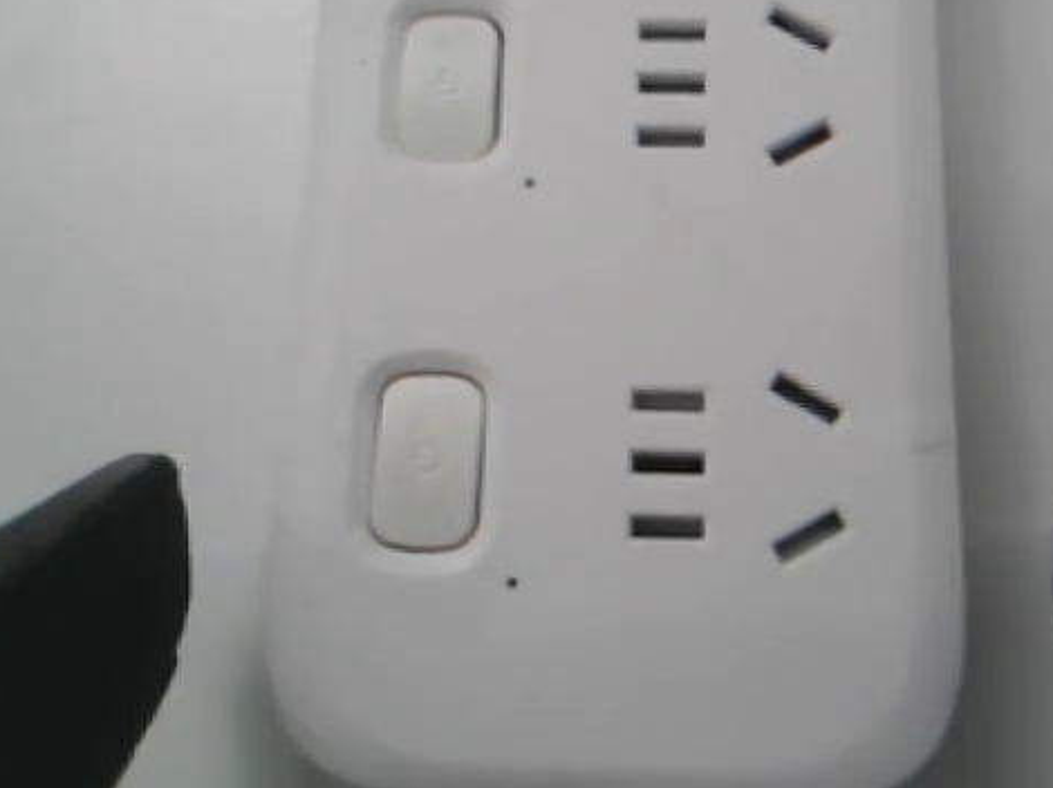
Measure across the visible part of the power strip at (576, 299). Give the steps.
Physical size ≈ 6.2 cm
Edge pixels: (303, 299), (946, 299)
Size in the image = 946 − 303 = 643 px
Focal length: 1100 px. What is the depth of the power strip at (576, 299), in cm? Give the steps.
Depth = focal length × physical size ÷ size in the image = 1100 × 6.2 ÷ 643 = 10.6 cm
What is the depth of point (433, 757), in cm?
9.7
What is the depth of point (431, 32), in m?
0.113
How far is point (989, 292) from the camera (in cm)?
14.4
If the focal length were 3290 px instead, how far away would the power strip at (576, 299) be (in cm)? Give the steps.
Depth = focal length × physical size ÷ size in the image = 3290 × 6.2 ÷ 643 = 31.7 cm
